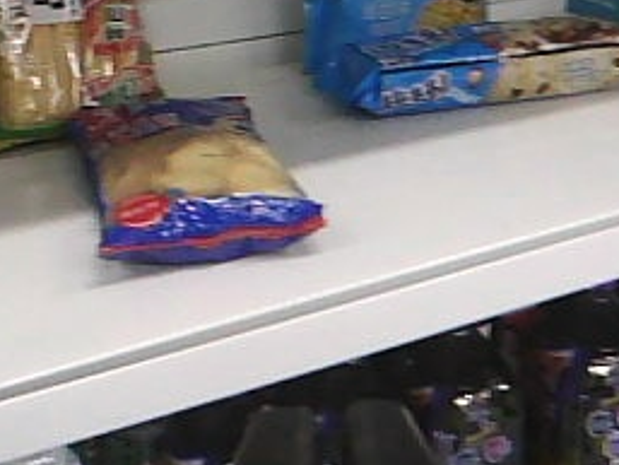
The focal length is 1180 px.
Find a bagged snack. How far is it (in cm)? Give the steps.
Location: (191, 189)
Endpoints: (96, 189), (285, 171)
Size in pixels = sqrt((285 - 96)^2 + (189 - 171)^2) = 190 px
Real size: about 10.5 cm
Depth = focal length * real size / size in pixels = 1180 * 10.5 / 190 = 65.2 cm
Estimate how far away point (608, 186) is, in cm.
69.2
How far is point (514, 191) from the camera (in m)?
0.688
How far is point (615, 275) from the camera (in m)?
0.653
